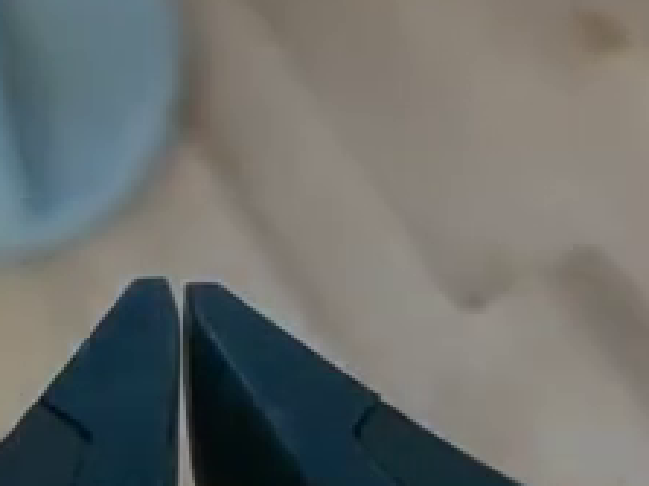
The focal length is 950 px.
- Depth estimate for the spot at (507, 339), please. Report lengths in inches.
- 12 in
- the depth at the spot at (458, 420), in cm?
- 30 cm
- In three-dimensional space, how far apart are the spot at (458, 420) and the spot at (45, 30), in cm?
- 19 cm
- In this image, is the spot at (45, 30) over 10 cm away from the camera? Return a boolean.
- true
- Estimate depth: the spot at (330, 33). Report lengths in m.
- 0.33 m
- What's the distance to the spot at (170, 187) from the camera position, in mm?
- 326 mm
